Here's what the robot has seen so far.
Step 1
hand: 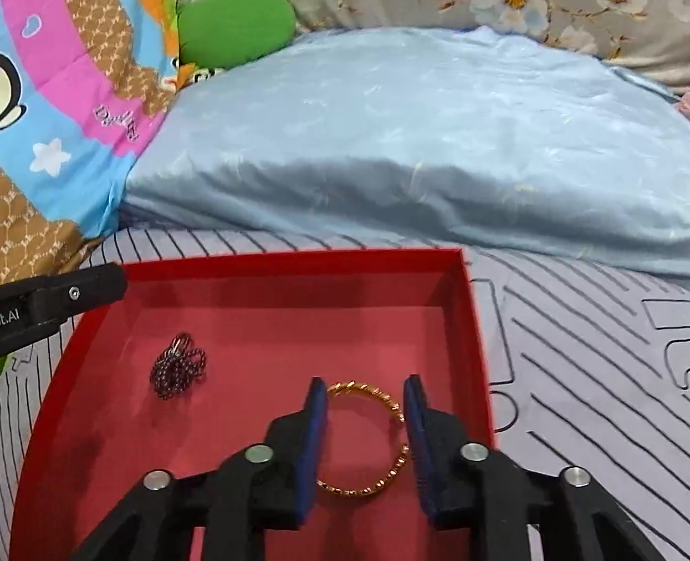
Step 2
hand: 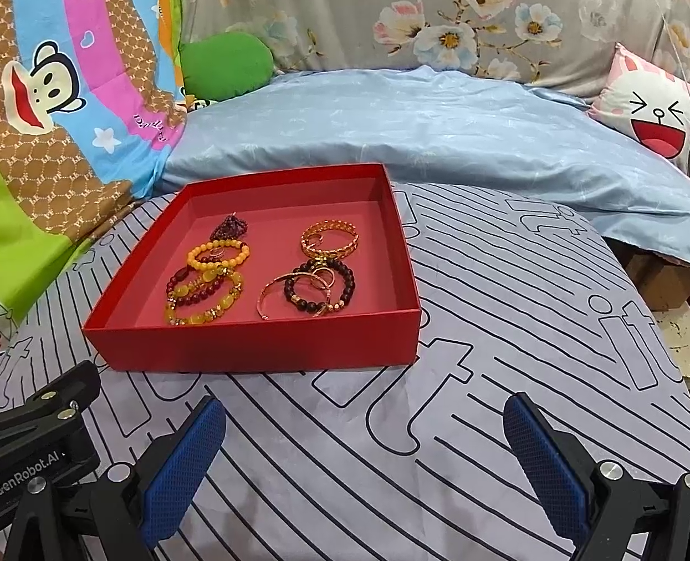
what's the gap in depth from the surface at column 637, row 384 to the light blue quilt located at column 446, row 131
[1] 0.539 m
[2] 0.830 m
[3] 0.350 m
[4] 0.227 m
[3] 0.350 m

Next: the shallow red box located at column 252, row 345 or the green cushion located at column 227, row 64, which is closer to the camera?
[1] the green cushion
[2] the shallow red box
[2] the shallow red box

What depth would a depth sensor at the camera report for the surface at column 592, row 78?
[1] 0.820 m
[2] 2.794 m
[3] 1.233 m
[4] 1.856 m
[1] 0.820 m

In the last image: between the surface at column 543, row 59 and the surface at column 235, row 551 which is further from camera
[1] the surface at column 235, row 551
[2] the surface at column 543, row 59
[2] the surface at column 543, row 59

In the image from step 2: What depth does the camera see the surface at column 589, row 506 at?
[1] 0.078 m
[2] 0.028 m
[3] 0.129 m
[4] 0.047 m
[4] 0.047 m

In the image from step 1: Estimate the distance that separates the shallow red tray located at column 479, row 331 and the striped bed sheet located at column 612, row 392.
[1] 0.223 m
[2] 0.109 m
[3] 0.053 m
[2] 0.109 m

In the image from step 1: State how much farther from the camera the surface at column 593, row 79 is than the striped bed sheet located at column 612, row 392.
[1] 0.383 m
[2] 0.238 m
[1] 0.383 m

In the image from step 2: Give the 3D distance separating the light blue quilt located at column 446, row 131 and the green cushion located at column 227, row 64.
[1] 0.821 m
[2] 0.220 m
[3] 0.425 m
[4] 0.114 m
[1] 0.821 m

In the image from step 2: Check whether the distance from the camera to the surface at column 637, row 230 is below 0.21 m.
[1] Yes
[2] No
[2] No

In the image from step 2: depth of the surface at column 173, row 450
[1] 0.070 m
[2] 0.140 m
[1] 0.070 m

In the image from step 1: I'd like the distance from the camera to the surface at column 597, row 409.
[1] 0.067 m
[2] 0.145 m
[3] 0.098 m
[2] 0.145 m

